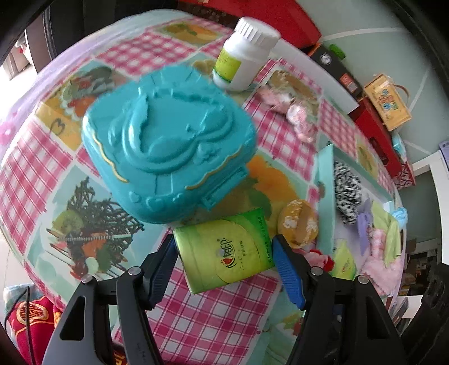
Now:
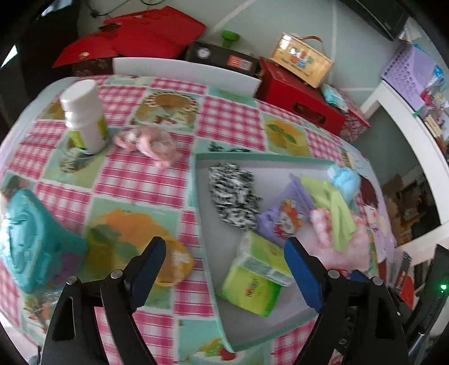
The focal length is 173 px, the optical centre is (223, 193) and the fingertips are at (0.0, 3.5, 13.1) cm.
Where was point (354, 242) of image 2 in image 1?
[392, 266]
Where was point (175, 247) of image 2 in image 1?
[311, 215]
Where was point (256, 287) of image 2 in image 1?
[347, 266]
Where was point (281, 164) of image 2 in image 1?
[366, 183]
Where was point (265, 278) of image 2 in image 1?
[353, 262]
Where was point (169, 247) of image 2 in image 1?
[307, 213]
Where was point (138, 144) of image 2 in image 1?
[289, 110]
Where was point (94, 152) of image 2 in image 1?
[233, 90]
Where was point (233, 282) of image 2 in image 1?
[339, 258]
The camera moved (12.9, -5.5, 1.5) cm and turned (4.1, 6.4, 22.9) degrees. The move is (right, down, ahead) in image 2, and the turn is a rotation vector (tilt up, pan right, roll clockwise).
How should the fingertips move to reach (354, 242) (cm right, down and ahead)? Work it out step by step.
Match in image 1: (392, 266)
Lens distortion: too large to triangulate
Depth ≈ 19.7 cm
Right of the camera ≈ 19.8 cm
Down from the camera ≈ 7.4 cm
Offset = (right, down, depth) − fingertips = (19.8, 7.4, 19.7) − (0.0, 3.5, 13.1) = (19.8, 3.9, 6.6) cm
Is that point where the fingertips would close? no
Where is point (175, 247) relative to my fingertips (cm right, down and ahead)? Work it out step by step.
Match in image 1: (311, 215)
Lens distortion: too large to triangulate
Depth ≈ 16.4 cm
Right of the camera ≈ -4.9 cm
Down from the camera ≈ 5.5 cm
Offset = (right, down, depth) − fingertips = (-4.9, 5.5, 16.4) − (0.0, 3.5, 13.1) = (-4.9, 2.0, 3.3) cm
Is that point where the fingertips would close? no
